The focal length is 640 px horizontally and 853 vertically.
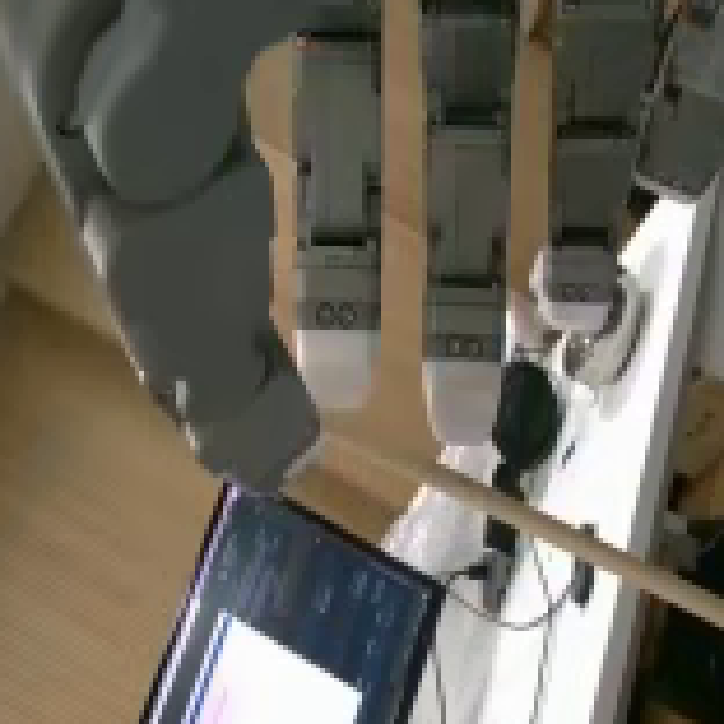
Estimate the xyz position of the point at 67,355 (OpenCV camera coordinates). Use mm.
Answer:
(-1158, -19, 2628)

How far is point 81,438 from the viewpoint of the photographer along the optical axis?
100.90 inches

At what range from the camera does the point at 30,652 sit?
2.401 metres

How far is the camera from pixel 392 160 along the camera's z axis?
299.1 centimetres

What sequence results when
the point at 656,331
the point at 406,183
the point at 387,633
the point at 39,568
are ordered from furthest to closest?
1. the point at 406,183
2. the point at 39,568
3. the point at 387,633
4. the point at 656,331

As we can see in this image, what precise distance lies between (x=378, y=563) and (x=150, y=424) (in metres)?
1.932

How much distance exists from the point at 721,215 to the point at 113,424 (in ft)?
7.847

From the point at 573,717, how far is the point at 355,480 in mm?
1952

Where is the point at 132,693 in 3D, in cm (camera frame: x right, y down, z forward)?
(-83.1, 91.1, 236.9)

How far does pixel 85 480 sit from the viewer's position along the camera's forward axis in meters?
2.530

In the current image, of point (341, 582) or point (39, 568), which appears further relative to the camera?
point (39, 568)

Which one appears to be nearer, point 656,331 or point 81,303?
point 656,331

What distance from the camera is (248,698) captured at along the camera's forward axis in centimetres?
82.9

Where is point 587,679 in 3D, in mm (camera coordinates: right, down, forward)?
(183, 196, 497)

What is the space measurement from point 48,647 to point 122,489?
48.7 centimetres

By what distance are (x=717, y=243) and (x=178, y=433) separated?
226.4cm

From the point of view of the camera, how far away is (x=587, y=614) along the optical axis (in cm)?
54.0

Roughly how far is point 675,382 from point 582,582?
15.9cm

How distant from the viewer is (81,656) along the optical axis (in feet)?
7.861

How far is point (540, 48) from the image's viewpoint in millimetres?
3132

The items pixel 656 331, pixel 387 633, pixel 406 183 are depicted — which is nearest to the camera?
pixel 656 331

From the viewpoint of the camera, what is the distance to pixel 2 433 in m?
2.569

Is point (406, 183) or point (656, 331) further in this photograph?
point (406, 183)
